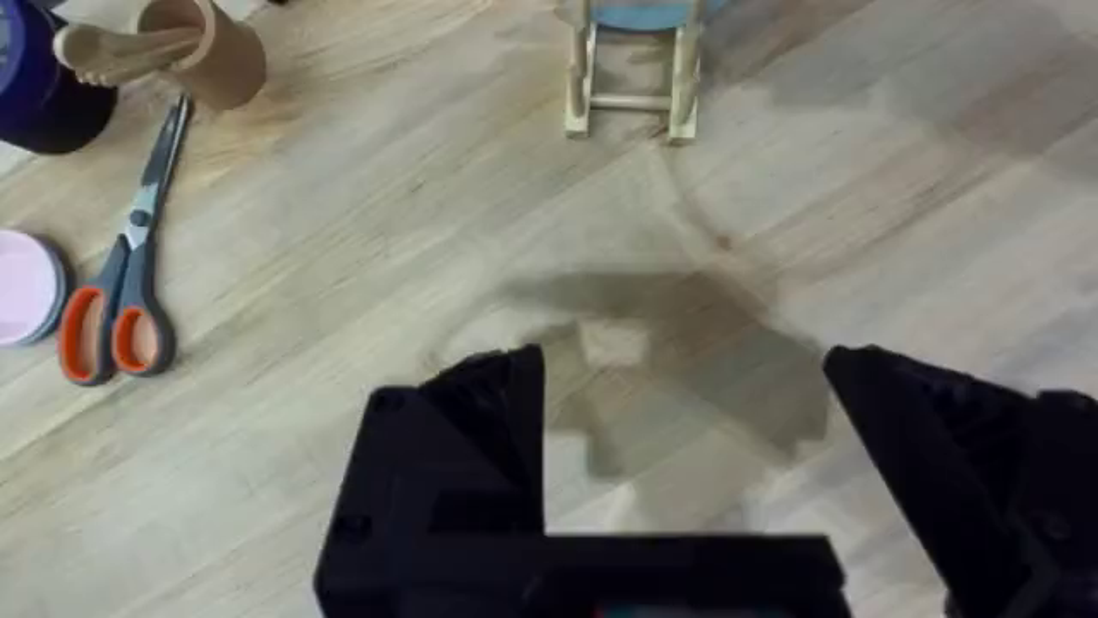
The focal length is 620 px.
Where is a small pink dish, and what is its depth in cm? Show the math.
Position in the image: (31, 266)
Opposite edges: (34, 239), (34, 342)
Apparent size = 342 - 239 = 103 px
Physical size ≈ 7.1 cm
Depth = focal length * physical size / apparent size = 620 * 7.1 / 103 = 42.7 cm
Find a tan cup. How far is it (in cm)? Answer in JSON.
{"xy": [218, 74], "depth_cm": 40.5}
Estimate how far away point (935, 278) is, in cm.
38.7
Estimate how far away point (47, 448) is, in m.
0.435
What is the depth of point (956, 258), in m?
0.387
